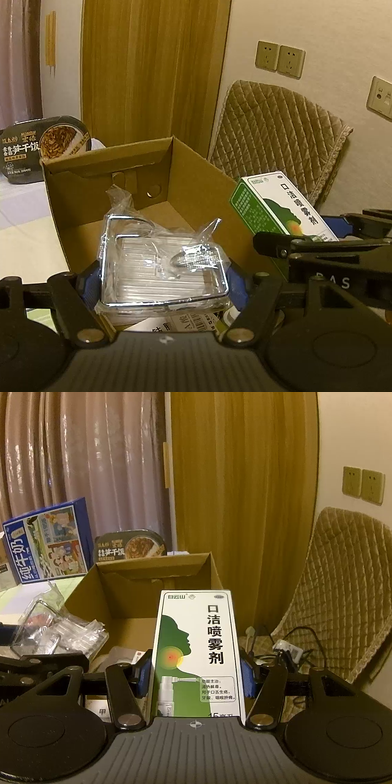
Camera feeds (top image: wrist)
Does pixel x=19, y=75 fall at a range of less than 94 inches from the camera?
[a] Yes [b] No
[a] Yes
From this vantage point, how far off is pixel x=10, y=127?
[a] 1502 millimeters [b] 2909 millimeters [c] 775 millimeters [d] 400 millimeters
[d] 400 millimeters
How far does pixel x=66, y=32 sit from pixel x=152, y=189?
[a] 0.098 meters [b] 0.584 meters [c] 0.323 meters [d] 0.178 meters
[b] 0.584 meters
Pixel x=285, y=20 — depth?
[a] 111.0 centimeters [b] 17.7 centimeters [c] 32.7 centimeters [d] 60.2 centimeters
[d] 60.2 centimeters
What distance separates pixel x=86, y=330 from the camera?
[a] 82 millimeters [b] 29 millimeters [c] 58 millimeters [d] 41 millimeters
[c] 58 millimeters
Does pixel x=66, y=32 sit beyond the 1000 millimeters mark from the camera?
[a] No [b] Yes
[a] No
